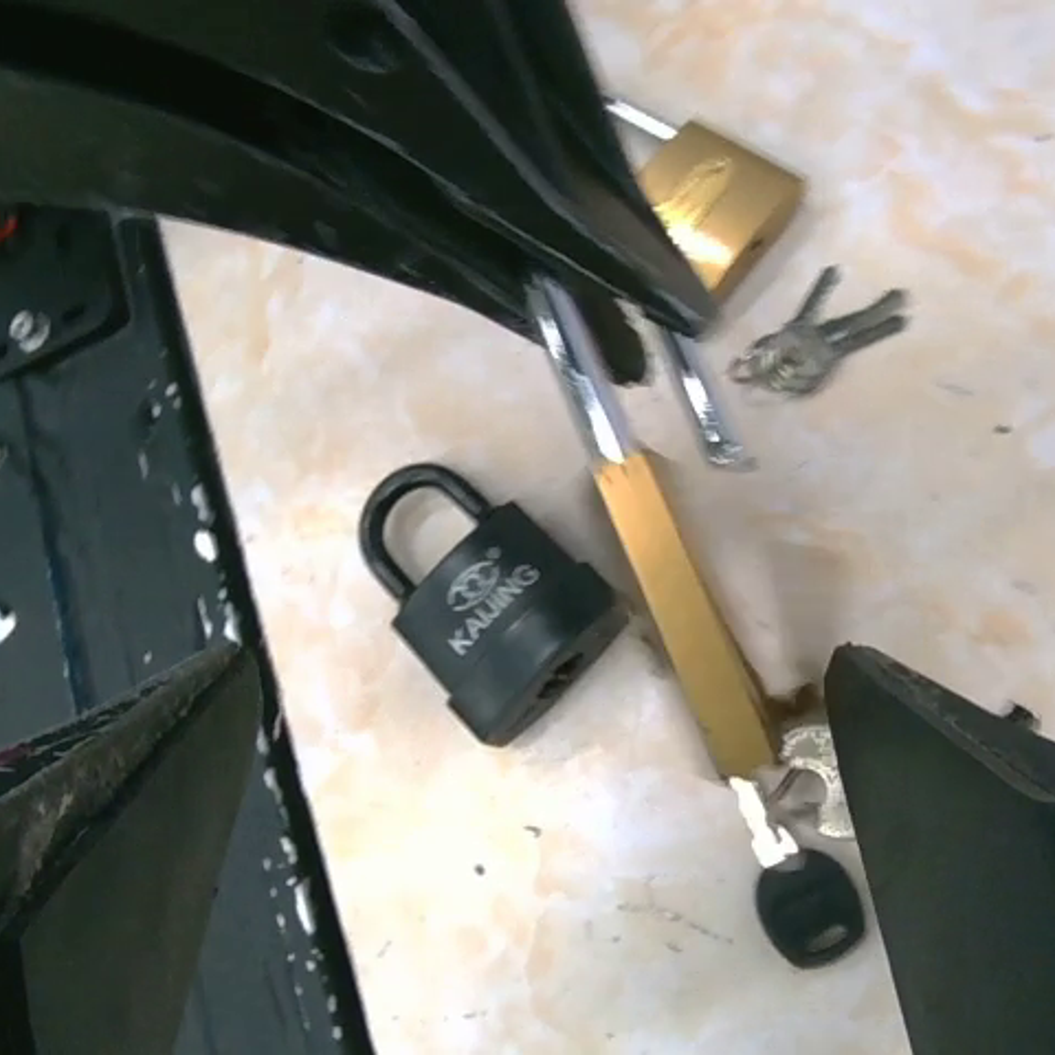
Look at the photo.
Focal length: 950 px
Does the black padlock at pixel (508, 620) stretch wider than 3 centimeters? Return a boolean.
true
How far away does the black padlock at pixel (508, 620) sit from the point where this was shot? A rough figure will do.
~26 centimeters
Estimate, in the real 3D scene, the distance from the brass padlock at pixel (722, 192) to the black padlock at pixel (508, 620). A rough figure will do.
~15 centimeters
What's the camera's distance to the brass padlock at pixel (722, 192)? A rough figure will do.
~29 centimeters
